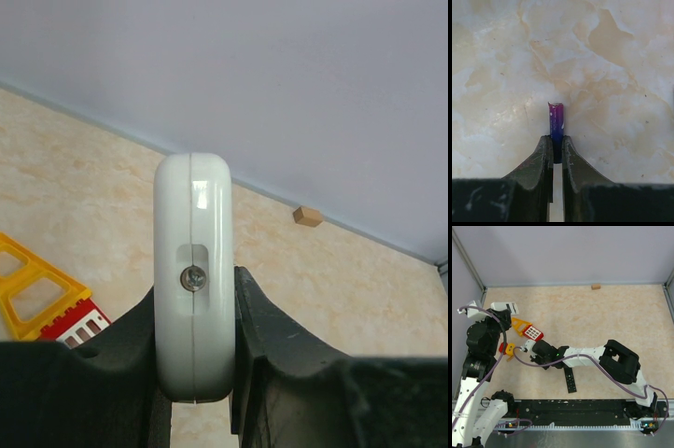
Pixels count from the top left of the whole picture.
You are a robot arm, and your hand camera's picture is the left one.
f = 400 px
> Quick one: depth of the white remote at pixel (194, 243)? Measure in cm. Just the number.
8.3
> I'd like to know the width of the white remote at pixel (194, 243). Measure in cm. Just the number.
1.7
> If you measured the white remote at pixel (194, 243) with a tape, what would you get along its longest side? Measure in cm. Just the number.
5.3
